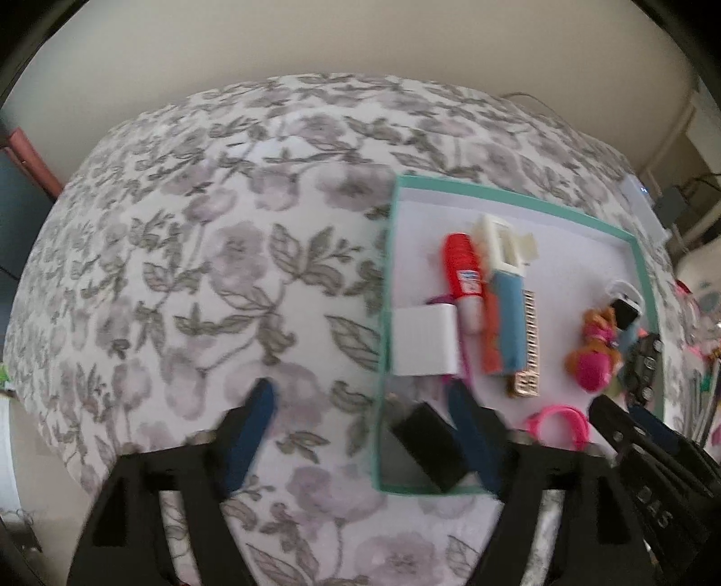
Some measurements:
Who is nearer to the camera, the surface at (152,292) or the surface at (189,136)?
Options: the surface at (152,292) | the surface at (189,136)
the surface at (152,292)
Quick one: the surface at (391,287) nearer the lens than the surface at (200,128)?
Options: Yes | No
Yes
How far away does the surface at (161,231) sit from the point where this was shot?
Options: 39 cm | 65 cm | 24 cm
24 cm
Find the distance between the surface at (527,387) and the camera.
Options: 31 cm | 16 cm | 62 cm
16 cm
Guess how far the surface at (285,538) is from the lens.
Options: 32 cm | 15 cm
15 cm
